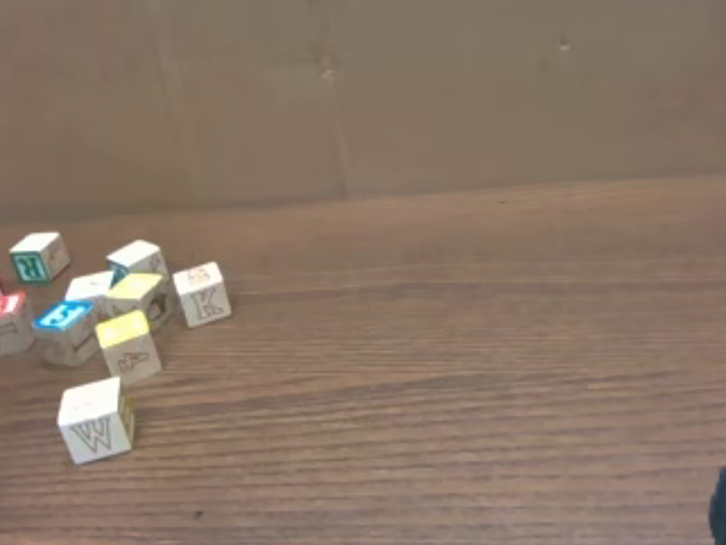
What is the depth value of the cardboard wall seen at (555, 1)?
(A) 54.4 centimetres (B) 26.8 centimetres
A

How far is the surface at (272, 428) from where the picture was taken?
(A) 39.8 centimetres (B) 25.4 centimetres
A

Report the depth value at the surface at (582, 175).
(A) 60.7 centimetres (B) 229.5 centimetres (C) 446.3 centimetres (D) 118.0 centimetres
A

